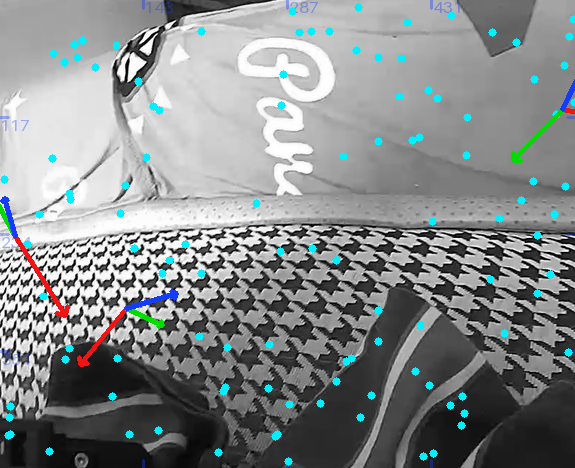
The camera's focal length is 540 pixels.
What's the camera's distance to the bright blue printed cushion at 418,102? 15.7 inches.
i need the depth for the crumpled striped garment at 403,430 7.8 inches.
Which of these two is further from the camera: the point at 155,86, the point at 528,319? The point at 155,86.
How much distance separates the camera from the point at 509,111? 14.5 inches.
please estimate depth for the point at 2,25 54.5 inches.
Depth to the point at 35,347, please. 15.3 inches.
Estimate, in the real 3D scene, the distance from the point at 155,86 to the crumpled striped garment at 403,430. 16.1 inches.
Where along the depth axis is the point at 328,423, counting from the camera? 8.3 inches.
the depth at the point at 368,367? 8.8 inches.
